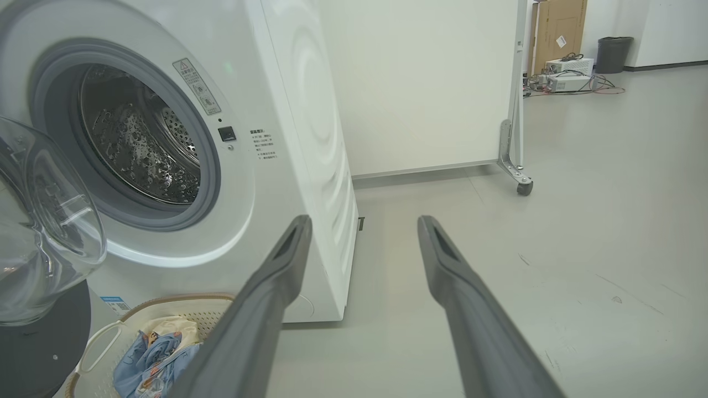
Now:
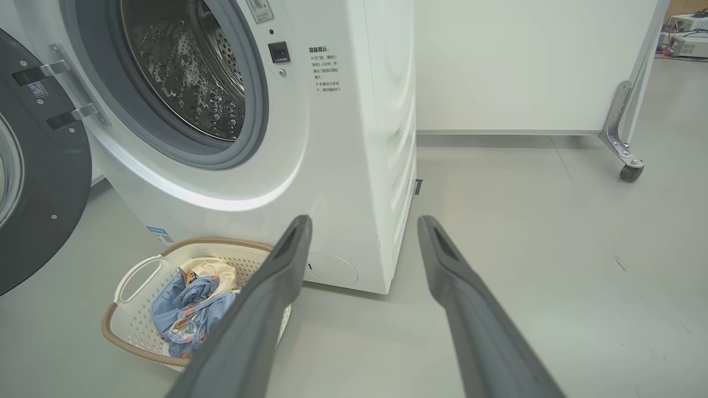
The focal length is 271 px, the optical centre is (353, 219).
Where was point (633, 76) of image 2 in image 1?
[510, 116]
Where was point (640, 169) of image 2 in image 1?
[530, 184]
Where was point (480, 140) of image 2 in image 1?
[408, 177]
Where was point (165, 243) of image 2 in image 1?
[120, 311]
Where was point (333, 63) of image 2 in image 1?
[269, 140]
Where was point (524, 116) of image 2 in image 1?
[437, 155]
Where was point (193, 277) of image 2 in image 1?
[155, 337]
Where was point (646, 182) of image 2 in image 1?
[538, 194]
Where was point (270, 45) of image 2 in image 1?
[219, 129]
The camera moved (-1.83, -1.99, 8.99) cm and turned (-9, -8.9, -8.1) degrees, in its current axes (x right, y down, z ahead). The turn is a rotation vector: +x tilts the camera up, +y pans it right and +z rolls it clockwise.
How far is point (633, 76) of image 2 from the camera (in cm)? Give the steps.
In image 1: (510, 116)
Lens distortion: too large to triangulate
Depth by eye: about 70.2 cm
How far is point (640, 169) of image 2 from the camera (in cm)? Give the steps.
In image 1: (530, 184)
Lens distortion: too large to triangulate
Depth by eye: about 70.1 cm
